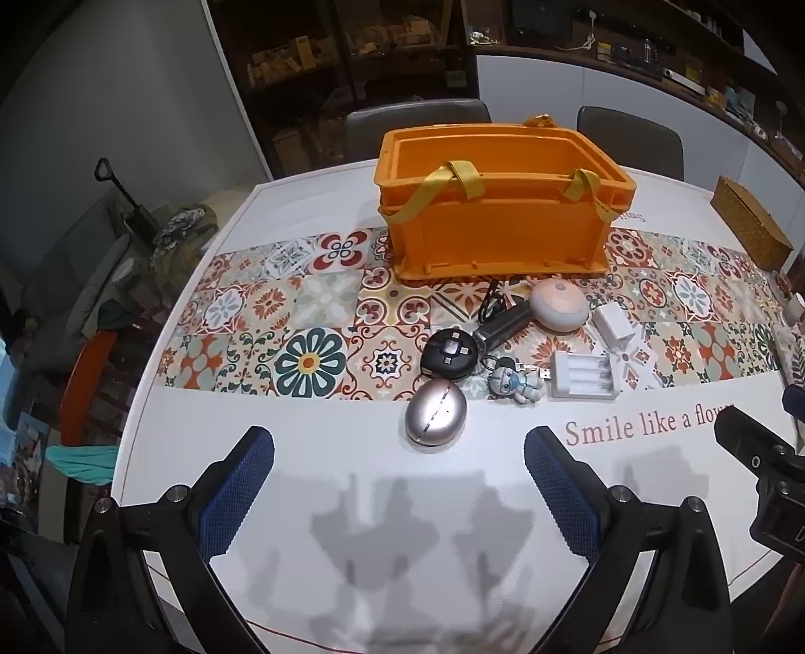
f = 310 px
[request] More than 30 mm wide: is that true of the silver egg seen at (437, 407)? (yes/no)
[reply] Yes
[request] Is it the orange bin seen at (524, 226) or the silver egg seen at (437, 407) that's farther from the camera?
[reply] The orange bin
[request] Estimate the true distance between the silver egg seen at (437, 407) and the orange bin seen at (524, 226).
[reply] 22.1 cm
